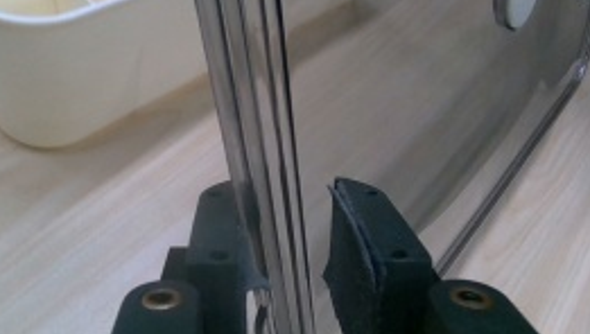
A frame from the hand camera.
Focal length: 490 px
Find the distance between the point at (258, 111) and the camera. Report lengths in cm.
7.5

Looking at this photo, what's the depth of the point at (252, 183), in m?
0.079

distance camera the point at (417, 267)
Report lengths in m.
0.078

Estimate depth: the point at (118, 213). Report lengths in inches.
8.3

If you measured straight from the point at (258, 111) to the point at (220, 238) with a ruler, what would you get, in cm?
2.2

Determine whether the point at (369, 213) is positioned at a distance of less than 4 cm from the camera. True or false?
False

